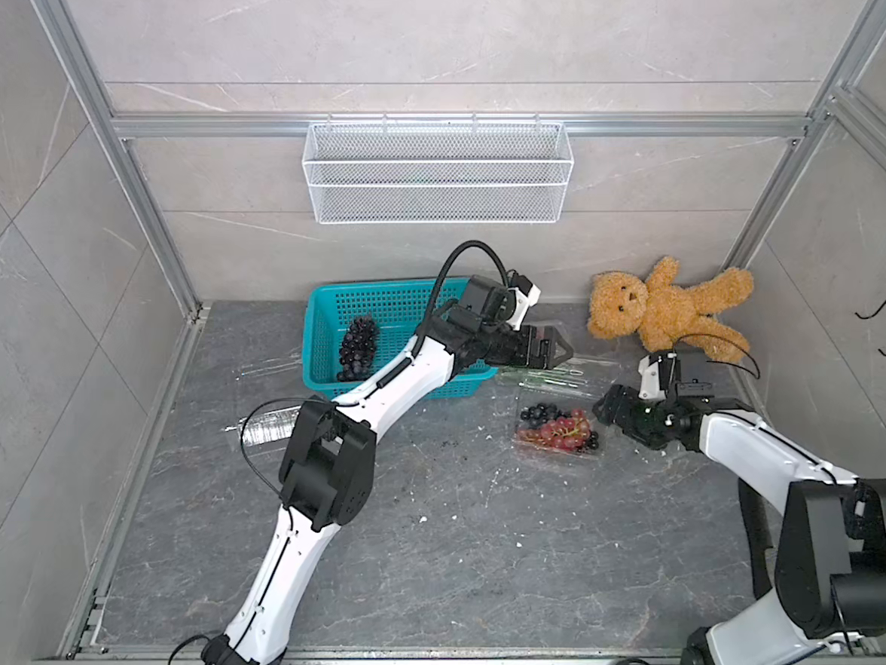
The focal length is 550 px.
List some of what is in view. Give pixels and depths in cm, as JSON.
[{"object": "white wire mesh shelf", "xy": [353, 180], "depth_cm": 90.0}]
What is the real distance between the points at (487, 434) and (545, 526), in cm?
19.2
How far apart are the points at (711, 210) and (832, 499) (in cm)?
77.2
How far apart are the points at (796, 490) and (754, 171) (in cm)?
76.5
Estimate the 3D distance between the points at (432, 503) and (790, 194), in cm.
87.3
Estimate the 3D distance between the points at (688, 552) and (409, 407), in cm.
55.3
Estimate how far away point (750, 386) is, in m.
1.152
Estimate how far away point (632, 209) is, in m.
1.089
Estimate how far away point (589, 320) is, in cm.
116.9
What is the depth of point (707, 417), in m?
0.657
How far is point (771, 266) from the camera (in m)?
1.082
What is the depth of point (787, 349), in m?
1.051
